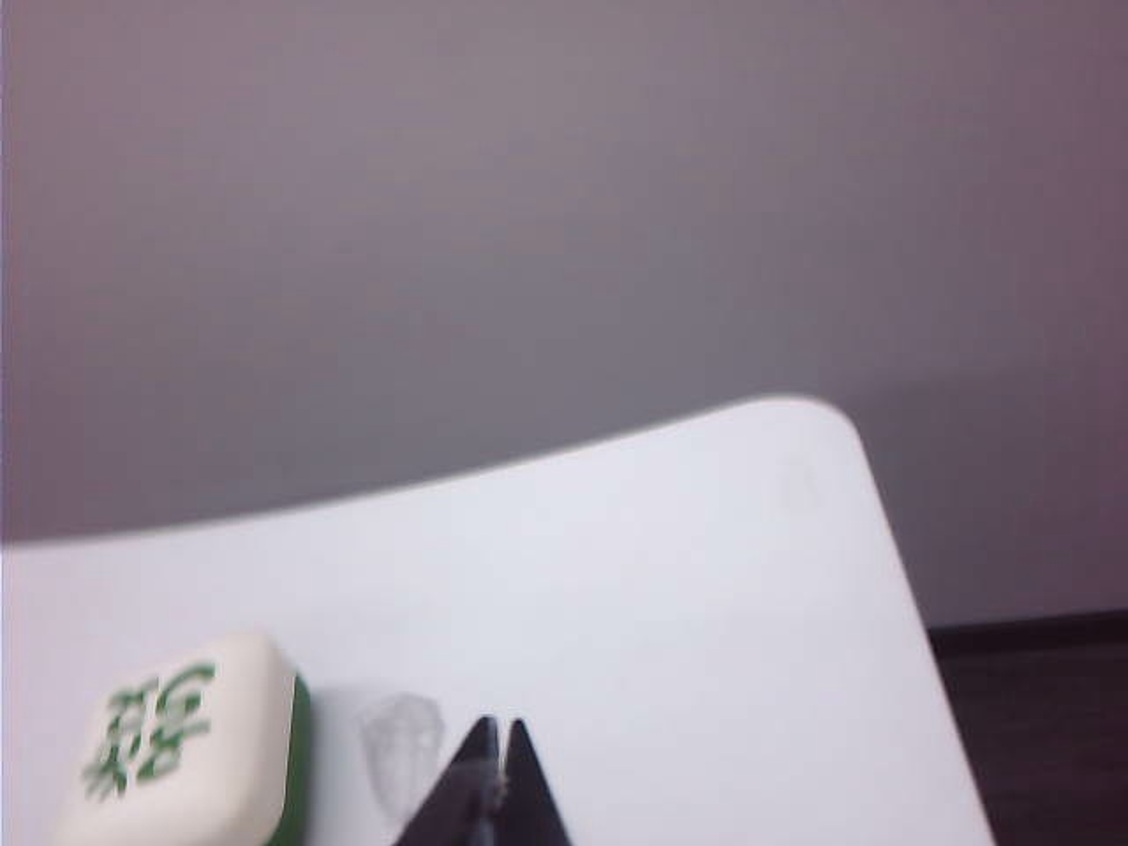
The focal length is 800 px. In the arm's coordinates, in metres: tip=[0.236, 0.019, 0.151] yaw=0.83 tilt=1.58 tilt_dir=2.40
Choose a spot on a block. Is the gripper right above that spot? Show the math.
Block: pixel (175, 739)
Where the gripper would land: below the image
Error right in the image ≈ -0.197 m
Error up in the image ≈ 0.140 m
Image right, in the arm's axes = (cos(yaw), sin(yaw)) = (cos(0.83), sin(0.83)) = (0.675, 0.738)
Image up, in the arm's axes = (-sin(yaw), cos(yaw)) = (-0.738, 0.675)
Move = error right * image right + error up * image up = -0.197 * (0.675, 0.738) + 0.140 * (-0.738, 0.675) = (-0.236, -0.051) m
New position = tip + move = (0.236, 0.019) + (-0.236, -0.051) = (0.000, -0.032) m
Length of the move = sqrt((-0.236)^2 + (-0.051)^2) = 0.241 m
Lined up (within 0.02 m)? 0.241 >= 0.02, so no
